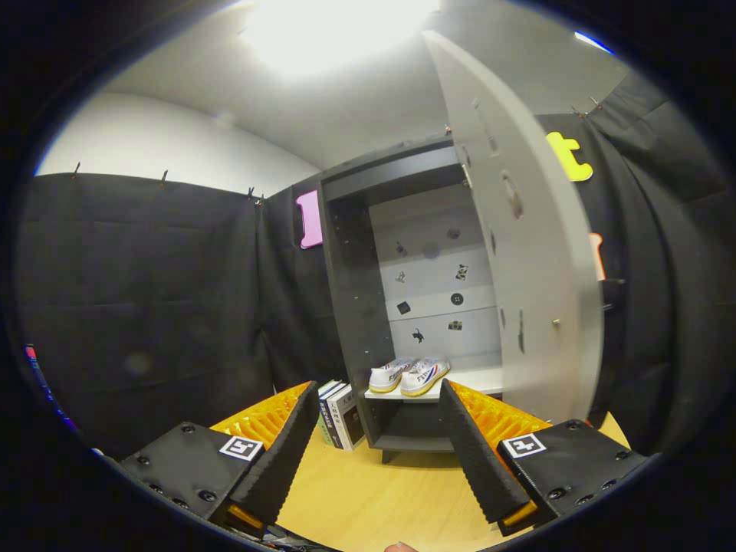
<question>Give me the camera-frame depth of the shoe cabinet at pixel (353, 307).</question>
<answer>Relative to the camera, the shoe cabinet at pixel (353, 307) sits at a depth of 24.0 in.</answer>
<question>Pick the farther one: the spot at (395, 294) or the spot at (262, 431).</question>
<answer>Between the spot at (395, 294) and the spot at (262, 431), the more distant from the lens is the spot at (395, 294).</answer>
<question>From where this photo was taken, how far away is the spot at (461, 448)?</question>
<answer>The spot at (461, 448) lies at roughly 3.3 in from the camera.</answer>
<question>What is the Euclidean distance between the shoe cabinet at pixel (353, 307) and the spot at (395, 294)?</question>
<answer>The shoe cabinet at pixel (353, 307) and the spot at (395, 294) are 8.6 in apart.</answer>
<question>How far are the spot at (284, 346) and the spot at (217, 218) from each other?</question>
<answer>The actual distance between the spot at (284, 346) and the spot at (217, 218) is close to 30.8 in.</answer>
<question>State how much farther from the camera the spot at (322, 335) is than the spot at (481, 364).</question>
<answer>Behind the spot at (481, 364), at a greater camera distance, sits the spot at (322, 335), by 16.6 in.</answer>
